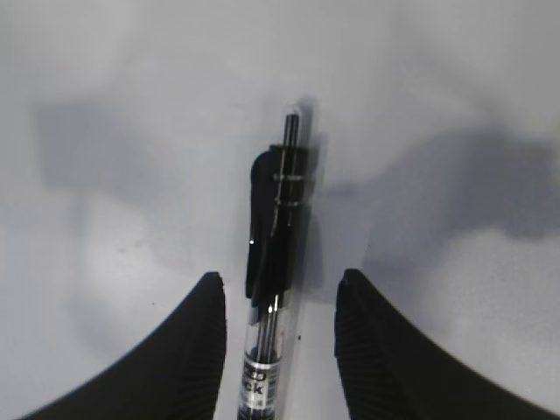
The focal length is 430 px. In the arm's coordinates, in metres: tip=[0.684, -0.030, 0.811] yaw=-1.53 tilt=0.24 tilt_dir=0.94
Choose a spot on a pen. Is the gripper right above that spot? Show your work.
Pen: pixel (278, 170)
Going straight down, the gripper lands at: (280, 274)
Error right in the image ≈ -0.001 m
Error up in the image ≈ 0.030 m
Image right, in the arm's axes = (cos(yaw), sin(yaw)) = (cos(-1.53), sin(-1.53)) = (0.041, -0.999)
Image up, in the arm's axes = (-sin(yaw), cos(yaw)) = (0.999, 0.041)
Move = error right × image right + error up × image up = -0.001 × (0.041, -0.999) + 0.030 × (0.999, 0.041) = (0.030, 0.002) m
Goal = tip + move = (0.684, -0.030) + (0.030, 0.002) = (0.714, -0.028) m
Distance to move = √(0.030² + 0.002²) = 0.030 m
Lined up (within 0.02 m)? 0.030 ≥ 0.02, so no
